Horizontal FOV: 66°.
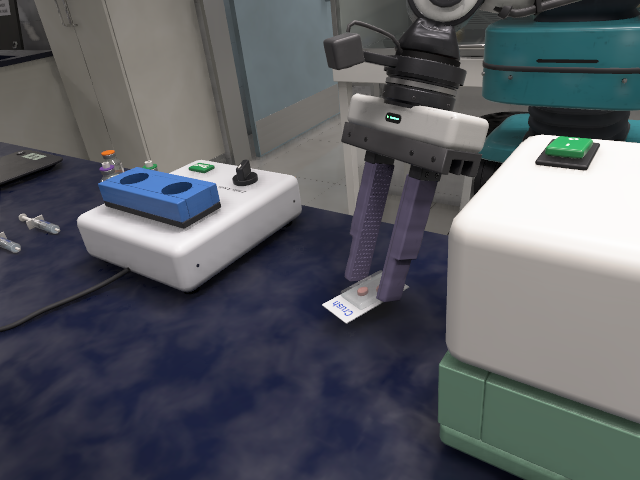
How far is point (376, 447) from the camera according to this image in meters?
0.365

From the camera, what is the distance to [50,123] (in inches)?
122.63

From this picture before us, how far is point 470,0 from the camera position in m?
0.382

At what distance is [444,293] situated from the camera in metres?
0.518

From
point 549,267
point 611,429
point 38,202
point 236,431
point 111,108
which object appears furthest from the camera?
point 111,108

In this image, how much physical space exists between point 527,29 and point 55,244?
2.492ft

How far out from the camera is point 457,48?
0.398 m

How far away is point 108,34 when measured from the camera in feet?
8.378

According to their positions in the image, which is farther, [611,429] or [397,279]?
[397,279]

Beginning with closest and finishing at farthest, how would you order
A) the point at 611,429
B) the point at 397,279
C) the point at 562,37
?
the point at 611,429 → the point at 397,279 → the point at 562,37

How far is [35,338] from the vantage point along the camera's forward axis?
52.4cm

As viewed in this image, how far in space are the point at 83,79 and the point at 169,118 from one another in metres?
0.527

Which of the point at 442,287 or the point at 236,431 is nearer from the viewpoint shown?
the point at 236,431

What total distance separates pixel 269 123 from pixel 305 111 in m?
0.450

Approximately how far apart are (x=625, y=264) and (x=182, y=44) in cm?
307.1

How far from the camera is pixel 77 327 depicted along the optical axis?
53.3 cm

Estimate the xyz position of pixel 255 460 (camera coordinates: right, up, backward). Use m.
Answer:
(-0.048, -0.163, -0.366)

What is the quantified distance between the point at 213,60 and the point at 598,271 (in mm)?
3109

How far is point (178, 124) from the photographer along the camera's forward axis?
118.09 inches

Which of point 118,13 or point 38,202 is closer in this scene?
point 38,202

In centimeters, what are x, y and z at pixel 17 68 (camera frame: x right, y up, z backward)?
(-177.1, 100.4, -289.7)

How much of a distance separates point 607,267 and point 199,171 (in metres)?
0.577

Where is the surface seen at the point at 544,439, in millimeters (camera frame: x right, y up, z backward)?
(133, -118, -294)
